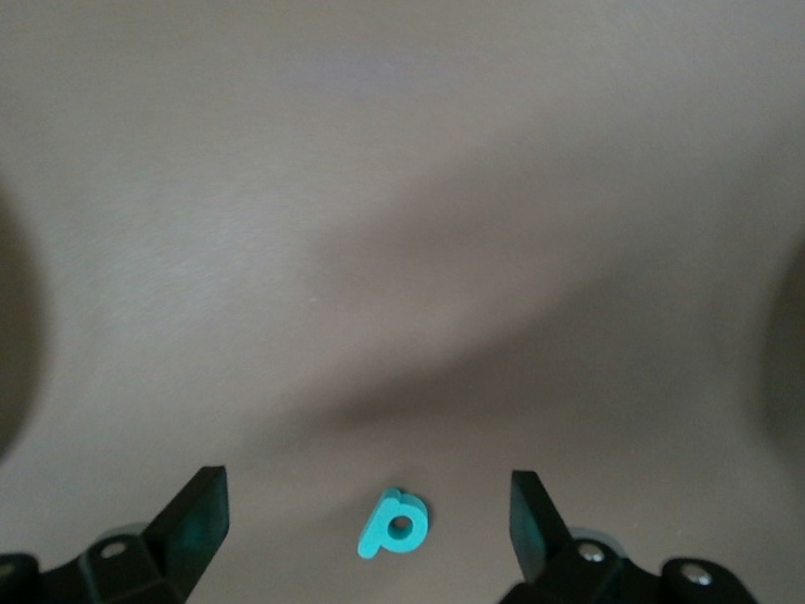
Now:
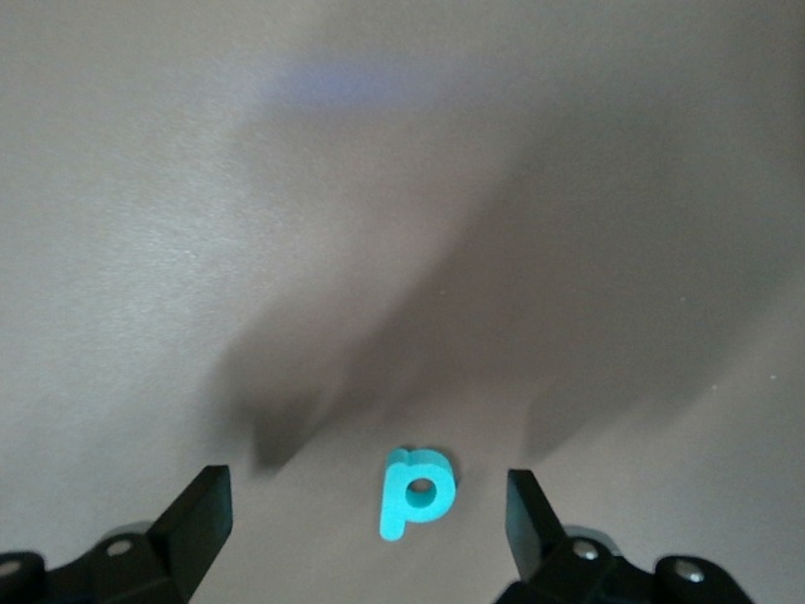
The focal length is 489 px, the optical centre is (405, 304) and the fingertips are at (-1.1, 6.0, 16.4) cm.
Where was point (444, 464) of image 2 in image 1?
[424, 511]
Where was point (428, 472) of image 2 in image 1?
[411, 513]
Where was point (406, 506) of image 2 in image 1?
[385, 534]
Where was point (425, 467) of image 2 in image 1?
[410, 509]
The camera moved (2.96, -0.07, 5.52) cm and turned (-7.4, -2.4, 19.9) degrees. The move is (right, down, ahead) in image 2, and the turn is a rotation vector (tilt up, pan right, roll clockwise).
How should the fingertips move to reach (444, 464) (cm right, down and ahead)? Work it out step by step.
Same point in image 1: (424, 511)
Lens distortion: small
Corrected for the turn = (424, 511) rotated by (7.4, 2.4, -19.9) degrees = (499, 421)
Disparity in x = 499 - 444 = 55 px
Pixels from centre = 499 - 405 = 94 px
Depth = (focal length * move right - pixels from centre * move ahead) / disparity = (489 * 2.96 - 94 * 5.52) / 55 = (1447.44 - 518.88) / 55 = 928.56 / 55 = 16.9 cm
Right of the camera = (x - centre x) * depth / focal length = (444 - 405) * 16.9 / 489 = 1.3 cm
Down from the camera = (y - centre y) * depth / focal length = (464 - 304) * 16.9 / 489 = 5.5 cm
Offset = (right, down, depth) - fingertips = (1.3, 5.5, 16.9) - (-1.1, 6.0, 16.4) = (2.4, -0.5, 0.5) cm
Would the fingertips close on that exact spot? maybe
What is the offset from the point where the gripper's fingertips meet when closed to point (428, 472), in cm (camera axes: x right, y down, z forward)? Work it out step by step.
Same point in image 1: (411, 513)
Lens distortion: small
Corrected for the turn = (411, 513) rotated by (7.4, 2.4, -19.9) degrees = (488, 427)
Disparity in x = 488 - 428 = 60 px
Pixels from centre = 488 - 405 = 83 px
Depth = (focal length * move right - pixels from centre * move ahead) / disparity = (489 * 2.96 - 83 * 5.52) / 60 = (1447.44 - 458.16) / 60 = 989.28 / 60 = 16.5 cm
Right of the camera = (x - centre x) * depth / focal length = (428 - 405) * 16.5 / 489 = 0.8 cm
Down from the camera = (y - centre y) * depth / focal length = (472 - 304) * 16.5 / 489 = 5.7 cm
Offset = (right, down, depth) - fingertips = (0.8, 5.7, 16.5) - (-1.1, 6.0, 16.4) = (1.9, -0.3, 0.1) cm
Would the fingertips close on that exact spot? yes
